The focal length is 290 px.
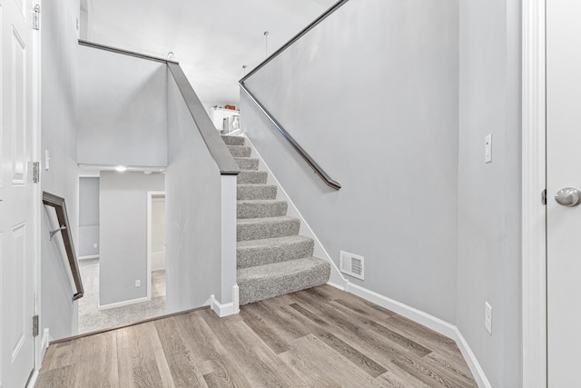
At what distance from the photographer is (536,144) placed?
1.09 m

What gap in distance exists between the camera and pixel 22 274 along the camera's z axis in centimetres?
129

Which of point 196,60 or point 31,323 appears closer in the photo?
point 31,323

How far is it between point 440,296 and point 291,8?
4.10 meters

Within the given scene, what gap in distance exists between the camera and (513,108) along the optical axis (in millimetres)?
1140

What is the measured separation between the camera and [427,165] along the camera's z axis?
1.97 m

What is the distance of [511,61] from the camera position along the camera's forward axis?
1142 millimetres

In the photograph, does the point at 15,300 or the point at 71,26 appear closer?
the point at 15,300

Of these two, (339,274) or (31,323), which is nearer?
(31,323)

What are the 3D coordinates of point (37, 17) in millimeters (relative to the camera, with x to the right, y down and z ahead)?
(-1260, -878, 1465)

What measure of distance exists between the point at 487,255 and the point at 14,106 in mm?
2120

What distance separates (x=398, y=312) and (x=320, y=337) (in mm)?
669

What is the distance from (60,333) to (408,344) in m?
2.48

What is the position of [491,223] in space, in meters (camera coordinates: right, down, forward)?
(0.88, 0.13, 1.29)

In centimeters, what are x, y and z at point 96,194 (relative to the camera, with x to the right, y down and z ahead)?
(-568, 0, 862)

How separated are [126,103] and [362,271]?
326cm

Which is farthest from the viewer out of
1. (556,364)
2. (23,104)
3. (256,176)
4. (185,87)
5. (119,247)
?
(119,247)

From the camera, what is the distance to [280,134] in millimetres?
3607

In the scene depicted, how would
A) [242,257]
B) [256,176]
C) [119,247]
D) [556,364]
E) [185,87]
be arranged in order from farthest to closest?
[119,247] → [256,176] → [185,87] → [242,257] → [556,364]

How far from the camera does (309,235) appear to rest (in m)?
3.09

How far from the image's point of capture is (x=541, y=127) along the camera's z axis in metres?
1.08

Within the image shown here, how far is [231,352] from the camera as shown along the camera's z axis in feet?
5.51

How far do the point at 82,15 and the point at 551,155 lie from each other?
541 cm
